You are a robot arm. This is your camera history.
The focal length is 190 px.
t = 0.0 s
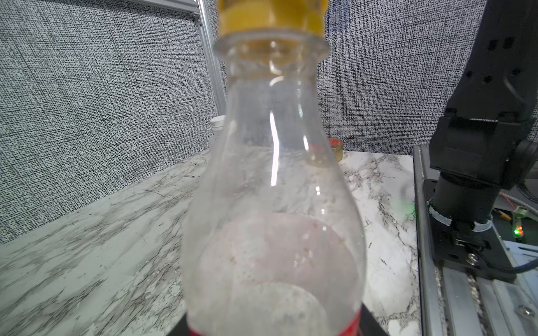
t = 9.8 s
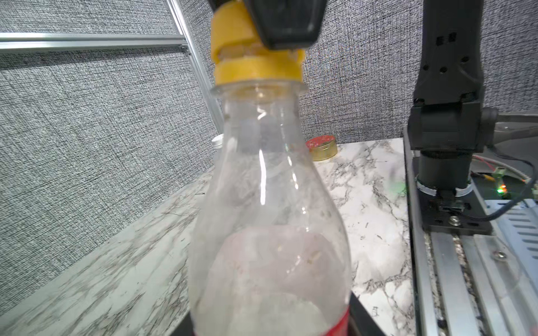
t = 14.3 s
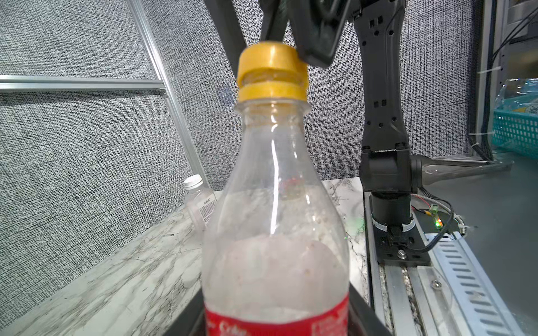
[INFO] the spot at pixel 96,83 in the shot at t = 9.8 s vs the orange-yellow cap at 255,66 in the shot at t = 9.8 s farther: the spot at pixel 96,83 in the shot at t = 9.8 s
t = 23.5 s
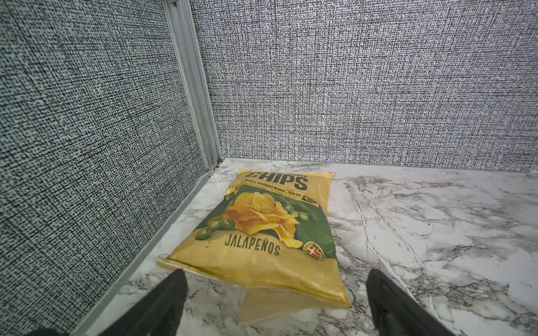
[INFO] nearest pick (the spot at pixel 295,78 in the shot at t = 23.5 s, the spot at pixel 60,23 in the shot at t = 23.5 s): the spot at pixel 60,23 in the shot at t = 23.5 s
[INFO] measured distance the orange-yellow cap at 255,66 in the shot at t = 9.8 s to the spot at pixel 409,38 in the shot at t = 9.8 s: 605mm
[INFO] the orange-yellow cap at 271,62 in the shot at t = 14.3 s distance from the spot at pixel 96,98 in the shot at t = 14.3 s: 787mm
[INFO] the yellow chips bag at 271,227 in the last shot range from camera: 234mm
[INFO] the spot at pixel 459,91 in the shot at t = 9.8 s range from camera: 222mm
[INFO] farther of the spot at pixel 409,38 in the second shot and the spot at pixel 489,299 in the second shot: the spot at pixel 409,38 in the second shot
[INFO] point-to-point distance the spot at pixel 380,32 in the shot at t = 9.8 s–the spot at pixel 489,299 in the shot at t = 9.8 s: 548mm
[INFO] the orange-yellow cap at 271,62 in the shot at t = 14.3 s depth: 64mm
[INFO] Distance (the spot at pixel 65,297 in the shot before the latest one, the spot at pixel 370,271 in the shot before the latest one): 654mm
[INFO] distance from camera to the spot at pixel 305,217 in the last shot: 262mm
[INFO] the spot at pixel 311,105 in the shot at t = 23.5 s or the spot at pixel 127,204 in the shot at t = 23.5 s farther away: the spot at pixel 311,105 in the shot at t = 23.5 s
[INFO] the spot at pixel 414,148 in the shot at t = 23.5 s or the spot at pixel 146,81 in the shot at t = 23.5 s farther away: the spot at pixel 414,148 in the shot at t = 23.5 s
